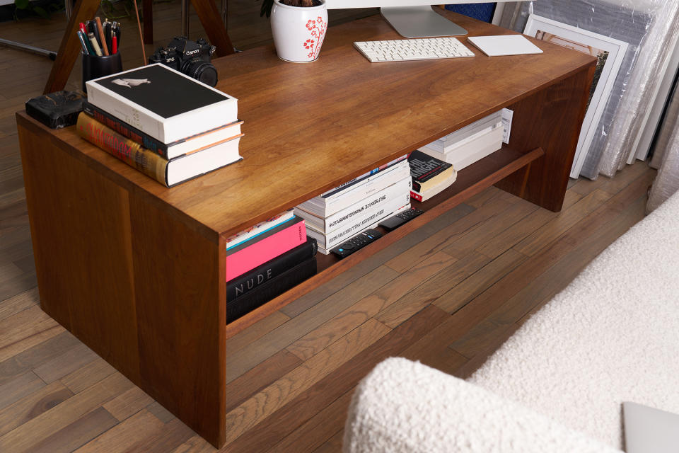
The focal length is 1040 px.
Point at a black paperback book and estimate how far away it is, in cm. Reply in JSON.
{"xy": [270, 270], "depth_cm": 191.1}
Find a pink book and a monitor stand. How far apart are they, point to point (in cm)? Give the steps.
Pink book: at (265, 250), depth ~ 190.7 cm
Monitor stand: at (420, 22), depth ~ 251.0 cm
Offset across the image ~ 63.3 cm
Depth offset = 251.0 - 190.7 = 60.3 cm
Straight-line distance = sqrt(offset across the image**2 + depth offset**2) = sqrt(63.3**2 + 60.3**2) = 87.4 cm
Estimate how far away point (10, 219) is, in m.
2.430
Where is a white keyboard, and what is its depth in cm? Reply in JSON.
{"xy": [413, 49], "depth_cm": 233.7}
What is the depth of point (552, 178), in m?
2.666
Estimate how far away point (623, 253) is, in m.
1.765
